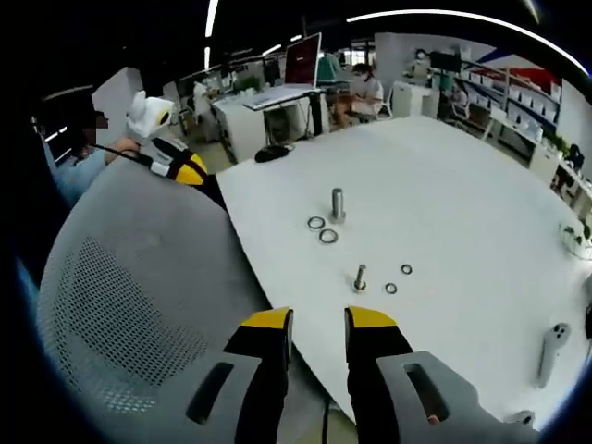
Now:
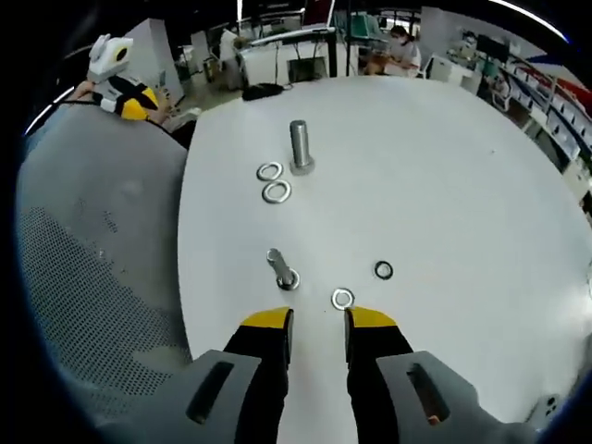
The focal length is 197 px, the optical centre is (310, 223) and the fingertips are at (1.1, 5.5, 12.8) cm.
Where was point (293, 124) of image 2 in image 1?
[334, 192]
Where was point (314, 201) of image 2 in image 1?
[355, 238]
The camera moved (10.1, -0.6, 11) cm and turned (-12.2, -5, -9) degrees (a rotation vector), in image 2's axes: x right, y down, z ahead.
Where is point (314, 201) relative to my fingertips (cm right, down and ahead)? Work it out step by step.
Match in image 1: (355, 238)
Lens distortion: small
Corrected for the turn = (355, 238) rotated by (12.2, 5, 9) degrees = (374, 204)
Shift in x = 374 - 314 = 60 px
Pixels from centre = 374 - 310 = 64 px
Depth = (focal length * move right - pixels from centre * move ahead) / shift = (197 * 10.1 - 64 * 11) / 60 = (1989.7 - 704) / 60 = 1285.7 / 60 = 21.4 cm
Right of the camera = (x - centre x) * depth / focal length = (314 - 310) * 21.4 / 197 = 0.4 cm
Down from the camera = (y - centre y) * depth / focal length = (201 - 223) * 21.4 / 197 = -2.4 cm
Offset = (right, down, depth) - fingertips = (0.4, -2.4, 21.4) - (1.1, 5.5, 12.8) = (-0.7, -7.9, 8.6) cm
Is that point where the fingertips would close? no
